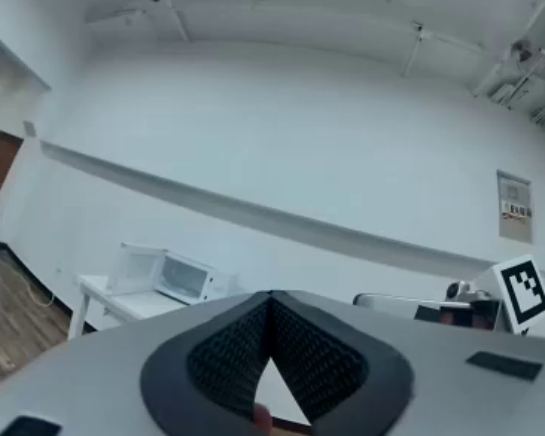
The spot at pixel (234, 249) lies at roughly 5.4 feet from the camera.
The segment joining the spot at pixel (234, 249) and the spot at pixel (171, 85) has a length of 5.5 feet.
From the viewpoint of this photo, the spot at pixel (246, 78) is 5.8 feet away.
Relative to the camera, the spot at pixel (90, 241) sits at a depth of 5.8 feet.
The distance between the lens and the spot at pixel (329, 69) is 5.6 feet.
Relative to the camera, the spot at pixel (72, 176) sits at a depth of 6.3 feet.
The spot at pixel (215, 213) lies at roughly 5.6 feet from the camera.
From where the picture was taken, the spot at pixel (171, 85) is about 6.0 feet away.
